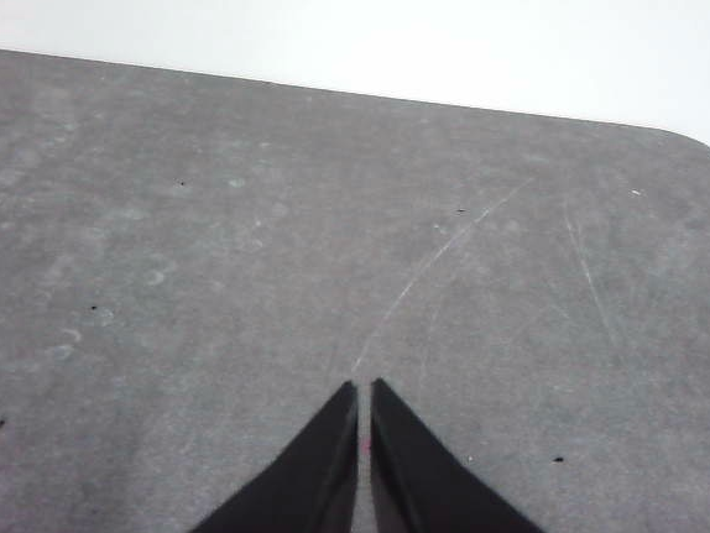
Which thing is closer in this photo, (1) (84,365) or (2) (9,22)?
(1) (84,365)

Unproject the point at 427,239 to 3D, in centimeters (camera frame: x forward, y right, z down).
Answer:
(41.6, 5.4, -2.0)

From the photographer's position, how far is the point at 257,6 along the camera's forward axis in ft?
2.029

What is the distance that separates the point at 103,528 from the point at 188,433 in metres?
0.050

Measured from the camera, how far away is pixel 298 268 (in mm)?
362

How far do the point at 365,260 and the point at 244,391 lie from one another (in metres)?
0.141

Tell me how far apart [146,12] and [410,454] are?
659 mm

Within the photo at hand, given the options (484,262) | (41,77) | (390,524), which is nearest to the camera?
(390,524)

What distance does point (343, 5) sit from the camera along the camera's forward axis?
619 mm

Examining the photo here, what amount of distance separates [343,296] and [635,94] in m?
0.532

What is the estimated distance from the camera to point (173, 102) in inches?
22.69

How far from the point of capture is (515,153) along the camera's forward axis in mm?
588

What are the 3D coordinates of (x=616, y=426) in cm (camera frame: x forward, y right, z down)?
(28.6, 13.4, 8.2)

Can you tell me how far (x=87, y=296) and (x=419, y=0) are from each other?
48.7 cm

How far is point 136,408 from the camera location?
255mm

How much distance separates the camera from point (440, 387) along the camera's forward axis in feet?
0.955

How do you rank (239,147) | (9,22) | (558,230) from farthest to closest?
1. (9,22)
2. (239,147)
3. (558,230)

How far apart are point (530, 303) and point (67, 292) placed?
0.279m

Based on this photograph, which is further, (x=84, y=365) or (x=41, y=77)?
(x=41, y=77)

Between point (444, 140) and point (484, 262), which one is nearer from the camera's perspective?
point (484, 262)

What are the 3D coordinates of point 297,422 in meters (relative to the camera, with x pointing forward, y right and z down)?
(0.260, -0.027, 0.073)

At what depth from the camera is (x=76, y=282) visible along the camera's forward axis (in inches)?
12.68

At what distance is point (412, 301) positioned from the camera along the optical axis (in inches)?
13.78
